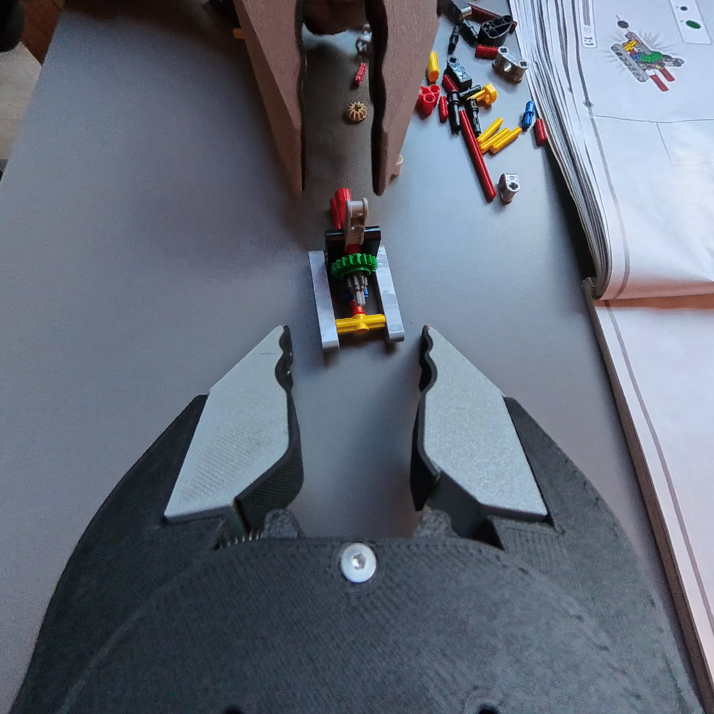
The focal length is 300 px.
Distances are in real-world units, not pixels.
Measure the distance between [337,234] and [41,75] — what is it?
23.9 centimetres

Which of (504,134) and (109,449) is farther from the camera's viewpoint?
(504,134)

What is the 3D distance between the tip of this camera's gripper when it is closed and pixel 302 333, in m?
0.028

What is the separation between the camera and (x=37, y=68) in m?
1.115

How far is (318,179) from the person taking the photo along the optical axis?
0.176 metres

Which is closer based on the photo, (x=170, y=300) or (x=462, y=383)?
(x=462, y=383)

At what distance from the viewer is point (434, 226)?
6.69 inches

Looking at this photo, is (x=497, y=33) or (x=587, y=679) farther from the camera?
(x=497, y=33)

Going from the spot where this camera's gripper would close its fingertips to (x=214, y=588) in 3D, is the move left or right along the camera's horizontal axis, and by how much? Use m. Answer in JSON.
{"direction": "left", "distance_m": 0.022}

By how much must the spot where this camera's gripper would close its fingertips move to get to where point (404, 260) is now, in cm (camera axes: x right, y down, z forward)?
(2.6, -3.9, 1.2)

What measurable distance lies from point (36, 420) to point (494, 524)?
7.78 inches

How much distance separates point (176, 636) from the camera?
0.042m

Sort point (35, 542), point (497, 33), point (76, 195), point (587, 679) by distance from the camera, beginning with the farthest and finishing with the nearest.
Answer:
point (497, 33)
point (76, 195)
point (35, 542)
point (587, 679)

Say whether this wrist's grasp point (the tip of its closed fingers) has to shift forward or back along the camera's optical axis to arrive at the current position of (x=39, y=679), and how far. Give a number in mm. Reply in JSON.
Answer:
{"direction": "back", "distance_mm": 112}

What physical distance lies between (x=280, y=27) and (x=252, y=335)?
4.78 inches

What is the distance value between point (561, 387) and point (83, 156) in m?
0.298

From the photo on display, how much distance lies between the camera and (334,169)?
0.585 feet

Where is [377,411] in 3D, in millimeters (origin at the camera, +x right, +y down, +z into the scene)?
(10, 26, 145)

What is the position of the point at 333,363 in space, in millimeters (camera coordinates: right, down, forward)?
(-12, 3, 150)

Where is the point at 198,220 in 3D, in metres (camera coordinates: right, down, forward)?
(-0.090, -0.077, 0.169)

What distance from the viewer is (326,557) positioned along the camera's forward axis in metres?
0.050

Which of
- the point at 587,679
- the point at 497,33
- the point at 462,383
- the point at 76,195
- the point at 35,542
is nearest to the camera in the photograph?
the point at 587,679

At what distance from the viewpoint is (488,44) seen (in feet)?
0.649

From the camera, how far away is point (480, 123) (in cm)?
18.8

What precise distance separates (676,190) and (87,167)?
1.082ft

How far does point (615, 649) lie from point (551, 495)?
2.5cm

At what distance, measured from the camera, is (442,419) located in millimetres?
83
